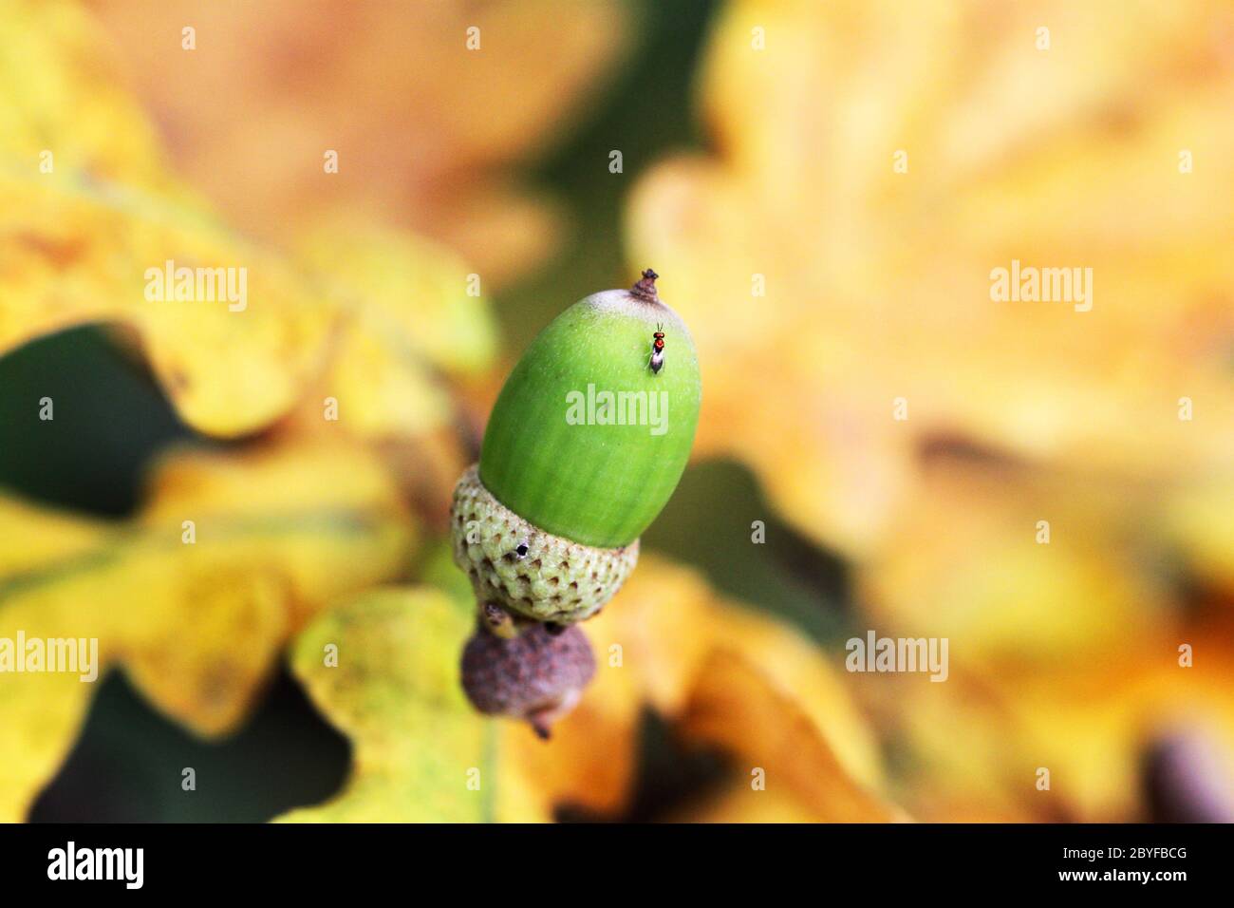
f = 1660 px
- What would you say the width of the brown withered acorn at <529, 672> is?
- For the brown withered acorn at <529, 672>, the width is 0.012 m.
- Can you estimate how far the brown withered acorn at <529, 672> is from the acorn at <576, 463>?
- The Euclidean distance from the acorn at <576, 463> to the brown withered acorn at <529, 672> measures 0.025 m.
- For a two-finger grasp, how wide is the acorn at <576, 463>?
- The physical width of the acorn at <576, 463> comes out to 0.016 m.
